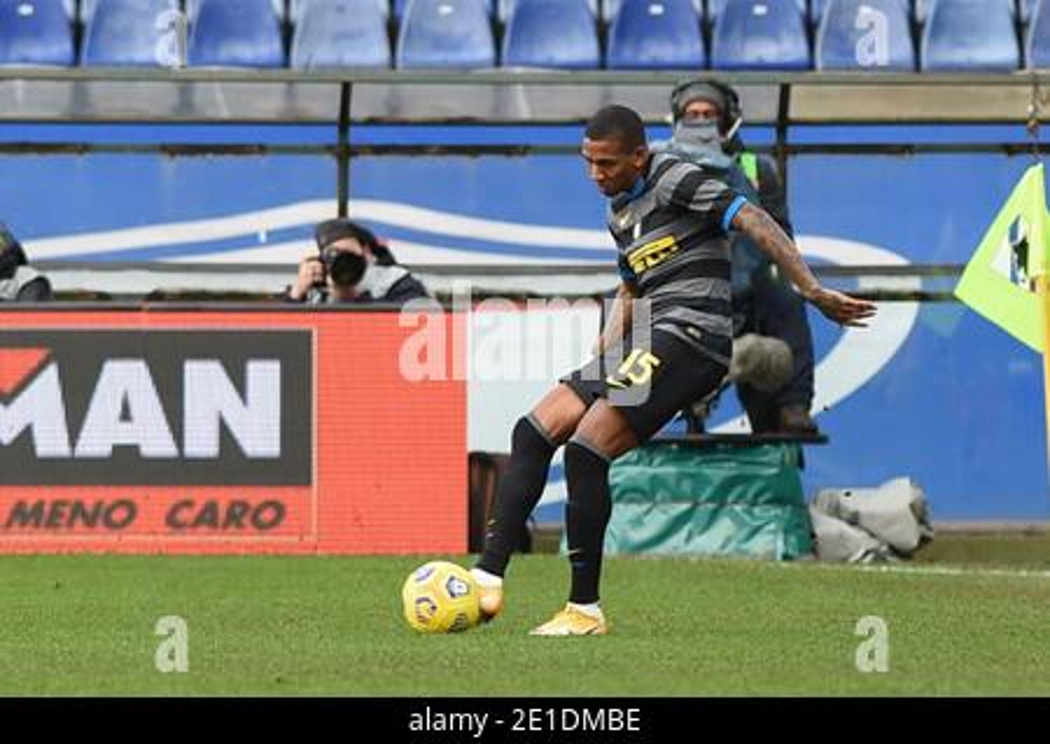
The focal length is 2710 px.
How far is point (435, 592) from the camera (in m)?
10.375
